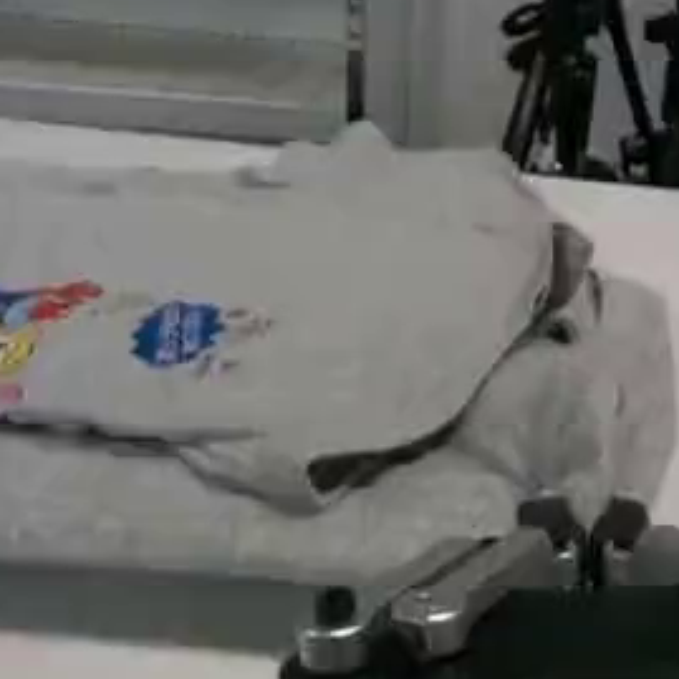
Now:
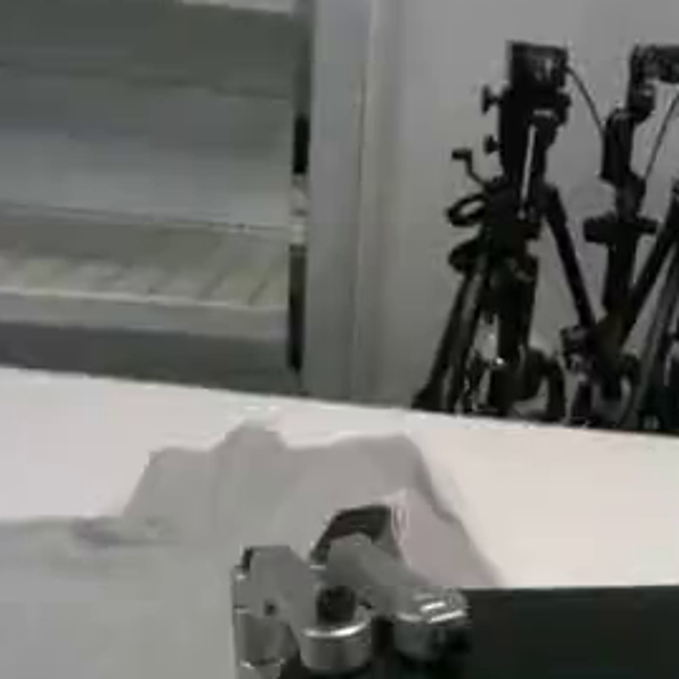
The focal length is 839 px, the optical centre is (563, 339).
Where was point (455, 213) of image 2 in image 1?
[510, 23]
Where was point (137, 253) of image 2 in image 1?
[193, 63]
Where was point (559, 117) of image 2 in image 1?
out of view
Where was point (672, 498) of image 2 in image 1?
out of view
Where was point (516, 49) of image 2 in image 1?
out of view
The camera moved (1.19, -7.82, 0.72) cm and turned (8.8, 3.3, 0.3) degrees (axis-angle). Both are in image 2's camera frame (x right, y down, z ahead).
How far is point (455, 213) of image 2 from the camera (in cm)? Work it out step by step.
Same point in image 1: (510, 23)
Lens distortion: small
Corrected for the turn = (510, 23) rotated by (-8.8, -3.3, -0.3) degrees = (463, 162)
Parallax in y = 162 - 213 = -51 px
Pixels from centre = 162 - 339 = -177 px
Depth = (focal length * move down - pixels from centre * move ahead) / parallax = (839 * (-7.82) - (-177) * 0.72) / (-51) = (-6560.98 - (-127.44)) / (-51) = -6433.54 / (-51) = 126.1 cm
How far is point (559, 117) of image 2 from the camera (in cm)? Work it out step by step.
Same point in image 1: out of view, so can't triangulate
Depth by eye ~ 96.5 cm
